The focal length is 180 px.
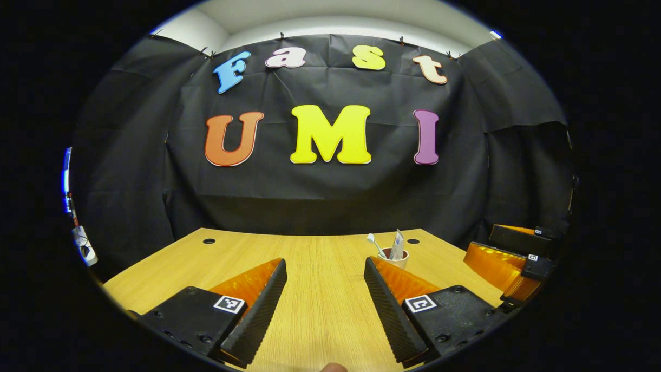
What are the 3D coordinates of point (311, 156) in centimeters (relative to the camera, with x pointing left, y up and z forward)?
(6.6, 11.9, 59.7)

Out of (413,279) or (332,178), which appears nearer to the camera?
(413,279)

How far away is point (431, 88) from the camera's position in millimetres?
587

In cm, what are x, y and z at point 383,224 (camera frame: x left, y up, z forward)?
(-21.2, -17.3, 65.1)

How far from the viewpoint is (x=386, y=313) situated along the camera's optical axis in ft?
0.23

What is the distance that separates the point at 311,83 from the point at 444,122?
0.61 metres

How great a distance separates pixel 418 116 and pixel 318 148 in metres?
0.44

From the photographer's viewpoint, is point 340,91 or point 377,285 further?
point 340,91

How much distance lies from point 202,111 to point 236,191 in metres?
0.47

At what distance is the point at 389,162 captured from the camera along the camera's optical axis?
61.4 cm

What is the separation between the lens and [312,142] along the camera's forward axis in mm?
601

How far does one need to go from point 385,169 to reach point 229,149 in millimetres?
600

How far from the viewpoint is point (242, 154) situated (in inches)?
22.92

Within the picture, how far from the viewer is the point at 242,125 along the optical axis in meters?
0.58

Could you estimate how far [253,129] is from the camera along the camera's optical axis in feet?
1.91

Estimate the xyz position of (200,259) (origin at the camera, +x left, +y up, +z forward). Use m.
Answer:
(0.453, -0.288, 0.424)

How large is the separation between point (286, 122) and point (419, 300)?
0.66 m

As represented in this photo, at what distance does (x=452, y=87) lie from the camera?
1.908ft

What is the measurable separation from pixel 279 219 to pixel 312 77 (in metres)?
0.65

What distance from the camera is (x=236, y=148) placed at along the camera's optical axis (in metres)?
0.58

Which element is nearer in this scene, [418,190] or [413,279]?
[413,279]
